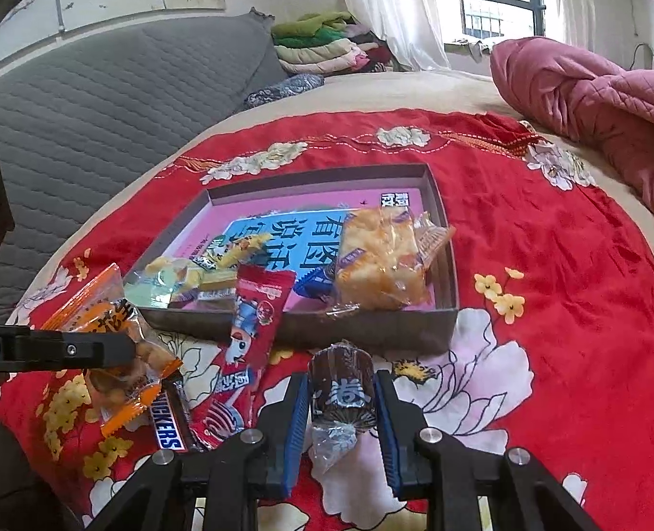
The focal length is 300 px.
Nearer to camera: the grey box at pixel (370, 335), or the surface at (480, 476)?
surface at (480, 476)
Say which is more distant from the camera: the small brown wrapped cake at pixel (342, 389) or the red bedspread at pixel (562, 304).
red bedspread
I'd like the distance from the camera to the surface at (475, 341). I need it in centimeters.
17.0
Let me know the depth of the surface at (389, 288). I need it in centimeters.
14.8
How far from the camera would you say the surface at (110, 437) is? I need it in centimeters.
14.6
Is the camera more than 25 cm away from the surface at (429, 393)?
No
